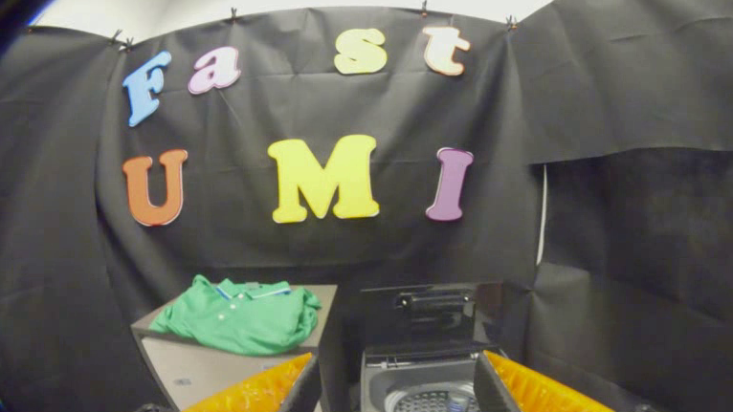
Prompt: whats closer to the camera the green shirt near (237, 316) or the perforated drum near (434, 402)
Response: the green shirt

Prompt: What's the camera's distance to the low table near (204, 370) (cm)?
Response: 40.8 centimetres

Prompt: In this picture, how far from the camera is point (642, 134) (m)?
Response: 0.479 metres

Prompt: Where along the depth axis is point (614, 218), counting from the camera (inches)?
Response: 26.4 inches

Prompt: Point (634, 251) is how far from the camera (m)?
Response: 0.587 metres

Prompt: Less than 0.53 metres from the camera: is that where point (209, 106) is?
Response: no

